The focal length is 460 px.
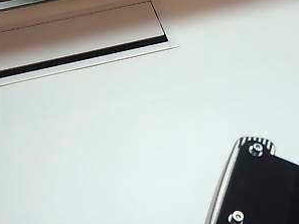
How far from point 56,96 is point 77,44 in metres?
0.097

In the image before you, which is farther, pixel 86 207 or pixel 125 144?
pixel 125 144

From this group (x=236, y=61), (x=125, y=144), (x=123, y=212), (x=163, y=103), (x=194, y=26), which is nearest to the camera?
(x=123, y=212)

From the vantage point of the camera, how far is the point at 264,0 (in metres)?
0.674

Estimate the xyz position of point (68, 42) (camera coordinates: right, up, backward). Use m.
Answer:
(-0.113, 0.097, -0.640)

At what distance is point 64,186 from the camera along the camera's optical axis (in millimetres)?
491

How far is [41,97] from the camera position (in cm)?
57.7

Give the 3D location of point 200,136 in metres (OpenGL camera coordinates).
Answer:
(0.059, -0.028, -0.523)

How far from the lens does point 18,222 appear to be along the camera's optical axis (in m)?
0.468

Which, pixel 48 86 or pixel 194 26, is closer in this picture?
pixel 48 86

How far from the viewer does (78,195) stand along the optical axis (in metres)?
0.484

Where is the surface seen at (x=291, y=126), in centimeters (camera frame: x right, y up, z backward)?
(16.3, -1.6, -52.5)

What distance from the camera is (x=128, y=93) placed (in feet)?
1.880

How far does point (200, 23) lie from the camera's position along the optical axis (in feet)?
2.130

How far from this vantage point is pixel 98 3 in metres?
0.693

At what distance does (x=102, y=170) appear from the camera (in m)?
0.502

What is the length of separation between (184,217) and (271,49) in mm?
271

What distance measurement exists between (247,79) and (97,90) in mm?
190

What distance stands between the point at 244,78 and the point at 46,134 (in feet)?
0.836

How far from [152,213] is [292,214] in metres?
0.242

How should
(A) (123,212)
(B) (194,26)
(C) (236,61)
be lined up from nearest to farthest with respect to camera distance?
(A) (123,212) < (C) (236,61) < (B) (194,26)

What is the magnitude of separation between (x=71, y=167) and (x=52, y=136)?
51 millimetres

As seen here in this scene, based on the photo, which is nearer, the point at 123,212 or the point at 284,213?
the point at 284,213
